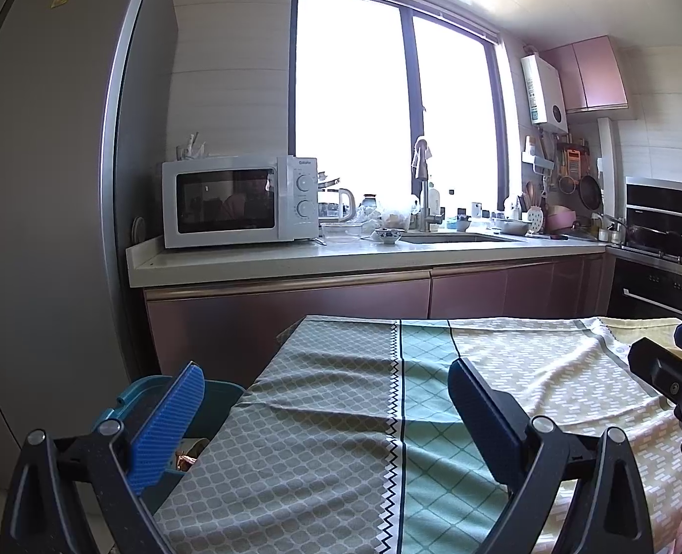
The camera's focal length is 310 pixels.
Given the teal bin at 218,398 and the spot at pixel 440,132, return the one closer to the camera.
Answer: the teal bin at 218,398
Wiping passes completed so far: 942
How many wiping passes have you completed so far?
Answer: 942 wiping passes.
Depth to the patterned cloth at 337,452, please. Round it.
Answer: 0.24 m
Where along the depth axis is the counter at 322,259, counting from the camera? Round it.
Answer: 0.71 m
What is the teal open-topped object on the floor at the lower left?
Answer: A bin.
distance camera the white microwave at 238,200
Round it.
Answer: 0.79 m
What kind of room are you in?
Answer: I'm in a kitchen with a long counter beneath a window.
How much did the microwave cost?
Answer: I can't tell from the photo.
